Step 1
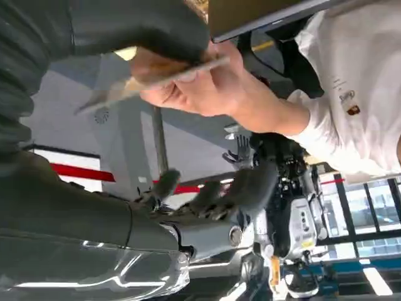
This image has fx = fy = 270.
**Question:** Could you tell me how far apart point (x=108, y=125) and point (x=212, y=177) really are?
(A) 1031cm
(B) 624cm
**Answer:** (B) 624cm

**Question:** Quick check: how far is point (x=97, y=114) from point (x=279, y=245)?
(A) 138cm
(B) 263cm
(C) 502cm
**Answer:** (A) 138cm

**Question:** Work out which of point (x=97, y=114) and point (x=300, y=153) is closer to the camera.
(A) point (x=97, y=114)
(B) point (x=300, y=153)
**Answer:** (A) point (x=97, y=114)

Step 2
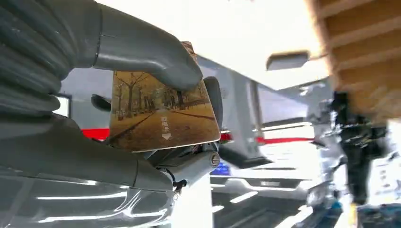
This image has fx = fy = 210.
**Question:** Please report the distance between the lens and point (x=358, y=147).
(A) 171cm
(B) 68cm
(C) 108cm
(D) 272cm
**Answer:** (A) 171cm

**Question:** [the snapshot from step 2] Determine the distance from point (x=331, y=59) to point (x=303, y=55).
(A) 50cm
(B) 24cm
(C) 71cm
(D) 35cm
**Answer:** (B) 24cm

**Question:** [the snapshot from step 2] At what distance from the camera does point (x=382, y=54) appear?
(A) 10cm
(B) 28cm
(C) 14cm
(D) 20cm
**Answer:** (C) 14cm

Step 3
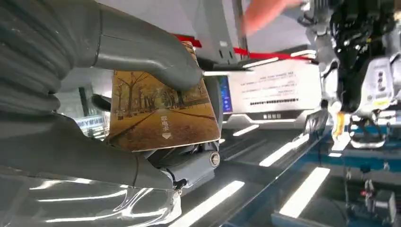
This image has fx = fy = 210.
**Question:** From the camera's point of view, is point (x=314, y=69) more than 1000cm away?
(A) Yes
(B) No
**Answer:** (B) No

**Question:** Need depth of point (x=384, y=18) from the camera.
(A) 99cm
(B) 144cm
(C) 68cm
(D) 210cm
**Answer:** (B) 144cm

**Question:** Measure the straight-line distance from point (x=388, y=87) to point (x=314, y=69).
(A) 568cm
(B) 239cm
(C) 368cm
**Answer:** (A) 568cm

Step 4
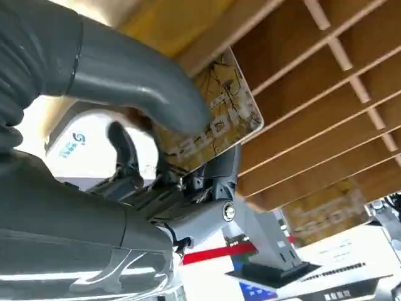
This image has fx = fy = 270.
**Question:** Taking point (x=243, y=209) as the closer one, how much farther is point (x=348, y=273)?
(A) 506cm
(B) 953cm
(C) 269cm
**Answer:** (A) 506cm

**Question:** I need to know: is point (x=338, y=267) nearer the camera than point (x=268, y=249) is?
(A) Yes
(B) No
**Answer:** (B) No

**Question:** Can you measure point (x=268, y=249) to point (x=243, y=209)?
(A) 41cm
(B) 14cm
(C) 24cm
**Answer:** (C) 24cm

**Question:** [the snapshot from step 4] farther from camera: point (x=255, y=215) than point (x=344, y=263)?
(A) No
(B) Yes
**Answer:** (A) No

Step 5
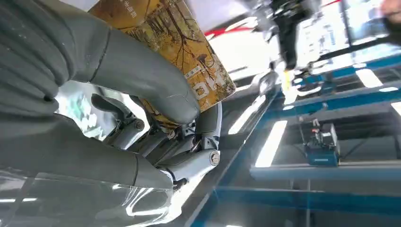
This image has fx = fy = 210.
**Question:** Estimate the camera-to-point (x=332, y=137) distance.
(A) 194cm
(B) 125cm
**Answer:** (A) 194cm

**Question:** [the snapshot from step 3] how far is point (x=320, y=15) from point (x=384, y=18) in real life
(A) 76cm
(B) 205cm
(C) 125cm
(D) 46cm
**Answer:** (D) 46cm

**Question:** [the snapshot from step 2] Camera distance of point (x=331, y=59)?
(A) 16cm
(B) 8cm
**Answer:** (A) 16cm

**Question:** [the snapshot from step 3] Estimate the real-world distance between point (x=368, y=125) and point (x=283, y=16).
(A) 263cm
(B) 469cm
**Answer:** (A) 263cm

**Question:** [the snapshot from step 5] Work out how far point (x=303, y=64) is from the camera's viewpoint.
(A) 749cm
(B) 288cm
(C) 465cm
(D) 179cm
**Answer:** (D) 179cm

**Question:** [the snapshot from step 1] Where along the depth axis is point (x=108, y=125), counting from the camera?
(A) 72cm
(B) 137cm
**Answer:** (B) 137cm

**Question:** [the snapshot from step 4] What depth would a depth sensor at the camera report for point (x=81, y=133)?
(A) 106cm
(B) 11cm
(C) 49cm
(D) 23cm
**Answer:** (D) 23cm

